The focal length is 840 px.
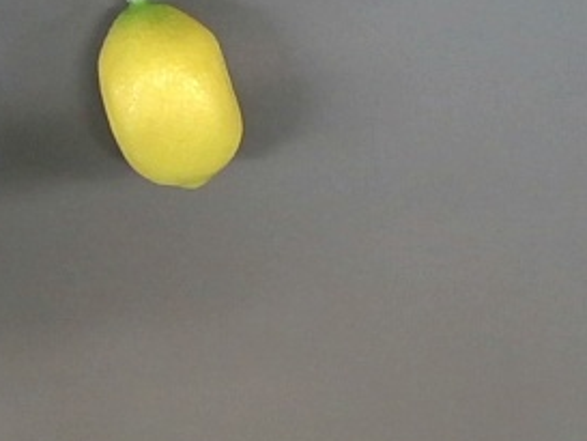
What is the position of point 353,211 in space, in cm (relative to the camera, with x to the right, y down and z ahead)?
(3.2, -0.5, 45.3)

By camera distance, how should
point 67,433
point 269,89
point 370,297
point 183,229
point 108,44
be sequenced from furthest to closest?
1. point 67,433
2. point 370,297
3. point 183,229
4. point 269,89
5. point 108,44

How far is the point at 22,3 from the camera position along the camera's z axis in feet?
1.273

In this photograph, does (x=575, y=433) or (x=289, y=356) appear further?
(x=575, y=433)

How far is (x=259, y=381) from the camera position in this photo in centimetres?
50.4

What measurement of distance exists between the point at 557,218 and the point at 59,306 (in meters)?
0.283

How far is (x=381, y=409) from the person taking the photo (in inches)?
20.48

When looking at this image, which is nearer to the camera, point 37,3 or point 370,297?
point 37,3

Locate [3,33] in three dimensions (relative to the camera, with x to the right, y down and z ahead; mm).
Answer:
(-141, -91, 394)

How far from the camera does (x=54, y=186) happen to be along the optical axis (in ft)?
1.425

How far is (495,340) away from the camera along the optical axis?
19.69 inches

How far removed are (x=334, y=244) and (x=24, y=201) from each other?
0.554 feet

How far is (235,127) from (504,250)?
0.181 m

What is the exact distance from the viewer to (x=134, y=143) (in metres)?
0.372

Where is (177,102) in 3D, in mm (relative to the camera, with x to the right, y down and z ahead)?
(-51, -52, 359)

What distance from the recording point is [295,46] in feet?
1.337

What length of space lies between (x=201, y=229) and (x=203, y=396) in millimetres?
116

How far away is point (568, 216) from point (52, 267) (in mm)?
286

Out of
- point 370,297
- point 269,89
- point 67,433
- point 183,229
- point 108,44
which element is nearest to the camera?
point 108,44

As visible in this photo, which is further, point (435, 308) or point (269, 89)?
point (435, 308)

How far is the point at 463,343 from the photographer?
1.639 ft

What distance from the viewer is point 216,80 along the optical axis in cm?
36.7

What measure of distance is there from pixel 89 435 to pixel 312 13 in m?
0.294
